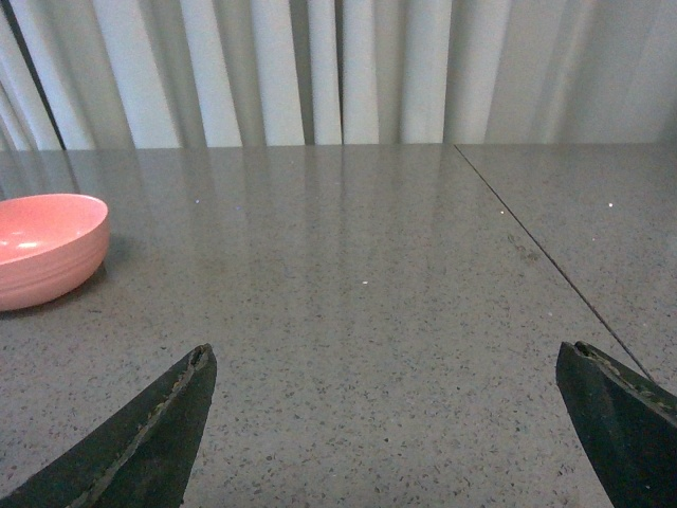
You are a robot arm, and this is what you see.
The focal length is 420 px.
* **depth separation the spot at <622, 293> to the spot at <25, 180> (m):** 0.258
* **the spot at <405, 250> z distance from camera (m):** 0.403
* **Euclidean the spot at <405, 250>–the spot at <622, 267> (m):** 0.193
